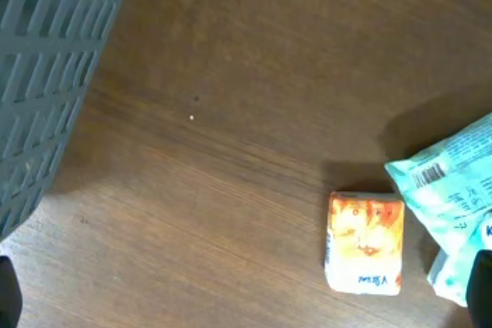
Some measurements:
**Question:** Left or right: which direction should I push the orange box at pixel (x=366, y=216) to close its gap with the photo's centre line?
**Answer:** left

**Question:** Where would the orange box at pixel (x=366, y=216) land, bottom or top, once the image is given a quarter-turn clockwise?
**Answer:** bottom

